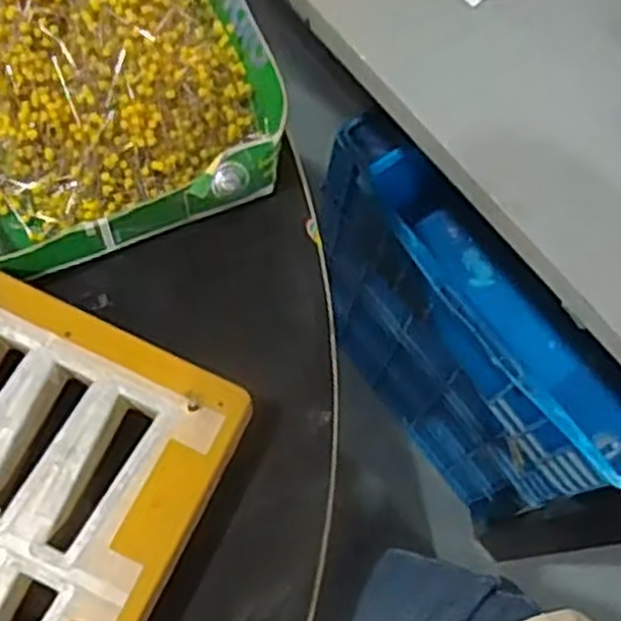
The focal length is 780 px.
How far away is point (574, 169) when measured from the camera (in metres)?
0.56

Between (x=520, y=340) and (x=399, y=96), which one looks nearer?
(x=399, y=96)

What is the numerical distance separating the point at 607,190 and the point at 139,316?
32.1 centimetres

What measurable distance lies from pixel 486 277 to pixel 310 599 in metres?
0.49

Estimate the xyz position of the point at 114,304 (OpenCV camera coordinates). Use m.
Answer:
(-0.126, -0.002, 0.504)

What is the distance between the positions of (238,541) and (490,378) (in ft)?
1.25

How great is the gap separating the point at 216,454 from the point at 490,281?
0.49 metres

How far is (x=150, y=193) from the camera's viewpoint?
1.675ft

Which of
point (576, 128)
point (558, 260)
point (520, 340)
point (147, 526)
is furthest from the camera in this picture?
point (520, 340)

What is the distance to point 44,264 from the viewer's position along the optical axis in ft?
1.57

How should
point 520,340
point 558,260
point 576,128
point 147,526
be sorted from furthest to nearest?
point 520,340, point 576,128, point 558,260, point 147,526

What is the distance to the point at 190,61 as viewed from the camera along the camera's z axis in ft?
1.70

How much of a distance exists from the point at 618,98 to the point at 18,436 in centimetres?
46.2

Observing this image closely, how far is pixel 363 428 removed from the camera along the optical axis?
1.25 meters

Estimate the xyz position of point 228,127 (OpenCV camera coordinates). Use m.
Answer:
(-0.054, -0.114, 0.531)

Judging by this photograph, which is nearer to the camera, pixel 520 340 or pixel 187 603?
pixel 187 603

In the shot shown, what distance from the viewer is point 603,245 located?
0.53 metres

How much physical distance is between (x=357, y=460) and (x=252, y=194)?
2.558ft

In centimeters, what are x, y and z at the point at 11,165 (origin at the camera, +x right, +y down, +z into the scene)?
(-19.1, -8.9, 51.2)

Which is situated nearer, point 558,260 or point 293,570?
point 293,570

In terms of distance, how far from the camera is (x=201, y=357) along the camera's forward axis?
49.0 cm

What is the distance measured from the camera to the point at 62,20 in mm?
510

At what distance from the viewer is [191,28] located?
534 mm
